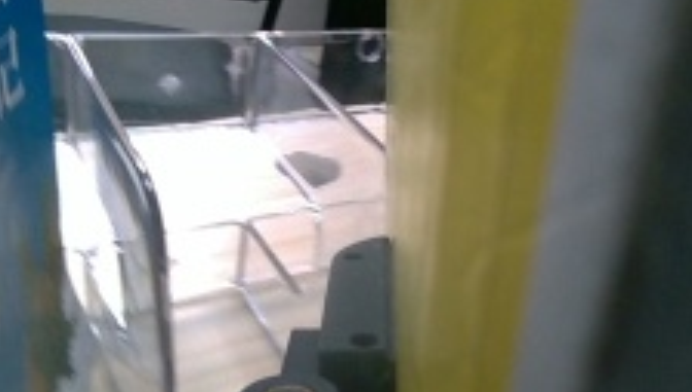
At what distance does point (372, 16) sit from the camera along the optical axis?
1.520 m

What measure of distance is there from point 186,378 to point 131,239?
120 mm

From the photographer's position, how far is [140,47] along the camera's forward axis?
28.2 centimetres

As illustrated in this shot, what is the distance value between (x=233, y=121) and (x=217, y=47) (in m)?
0.038

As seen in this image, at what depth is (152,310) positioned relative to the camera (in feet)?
0.688

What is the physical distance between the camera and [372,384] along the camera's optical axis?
83 mm

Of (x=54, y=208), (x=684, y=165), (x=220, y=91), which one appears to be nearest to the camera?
(x=684, y=165)

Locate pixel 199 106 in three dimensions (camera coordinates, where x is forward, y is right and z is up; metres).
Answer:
(0.310, -0.066, 0.040)

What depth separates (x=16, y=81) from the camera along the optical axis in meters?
0.220

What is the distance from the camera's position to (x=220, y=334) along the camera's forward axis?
34.3 cm

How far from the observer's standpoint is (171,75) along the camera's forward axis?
0.296m

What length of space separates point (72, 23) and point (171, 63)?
0.978 meters

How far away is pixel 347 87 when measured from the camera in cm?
34.5

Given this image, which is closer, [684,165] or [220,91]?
[684,165]

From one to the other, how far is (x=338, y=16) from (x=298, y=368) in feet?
5.181

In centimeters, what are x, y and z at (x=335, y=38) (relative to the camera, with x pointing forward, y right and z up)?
(32.7, -0.5, 7.4)
